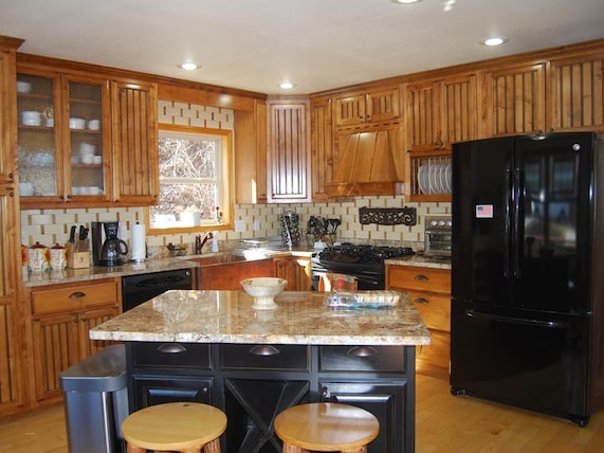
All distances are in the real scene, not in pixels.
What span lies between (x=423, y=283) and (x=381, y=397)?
7.38ft

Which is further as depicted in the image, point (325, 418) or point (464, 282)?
point (464, 282)

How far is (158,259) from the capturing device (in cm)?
479

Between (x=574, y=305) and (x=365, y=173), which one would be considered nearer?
(x=574, y=305)

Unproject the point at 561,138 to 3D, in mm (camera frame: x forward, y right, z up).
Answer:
(3419, 1589, 542)

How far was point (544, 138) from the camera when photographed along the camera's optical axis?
3472mm

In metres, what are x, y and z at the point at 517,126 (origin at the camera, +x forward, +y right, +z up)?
(4.11, 1.59, 0.74)

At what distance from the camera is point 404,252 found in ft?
15.9

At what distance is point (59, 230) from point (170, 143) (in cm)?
137

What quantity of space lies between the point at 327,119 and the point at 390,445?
3697mm

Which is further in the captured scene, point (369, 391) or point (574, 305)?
point (574, 305)

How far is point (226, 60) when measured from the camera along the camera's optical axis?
162 inches

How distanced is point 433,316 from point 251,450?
2.30 m

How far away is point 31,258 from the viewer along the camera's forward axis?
393cm

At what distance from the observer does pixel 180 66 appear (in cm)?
424

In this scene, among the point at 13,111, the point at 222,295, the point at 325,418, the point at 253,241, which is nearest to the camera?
the point at 325,418

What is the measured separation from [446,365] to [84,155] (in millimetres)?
3240

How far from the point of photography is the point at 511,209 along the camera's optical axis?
360cm

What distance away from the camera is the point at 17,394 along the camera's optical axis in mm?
3621

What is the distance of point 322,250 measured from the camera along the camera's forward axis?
527 centimetres

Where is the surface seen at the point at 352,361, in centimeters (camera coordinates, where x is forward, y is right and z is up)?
(225, 21, -55)

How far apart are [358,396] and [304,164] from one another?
3.54 m

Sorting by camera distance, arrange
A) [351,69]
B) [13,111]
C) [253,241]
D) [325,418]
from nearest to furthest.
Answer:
[325,418] < [13,111] < [351,69] < [253,241]
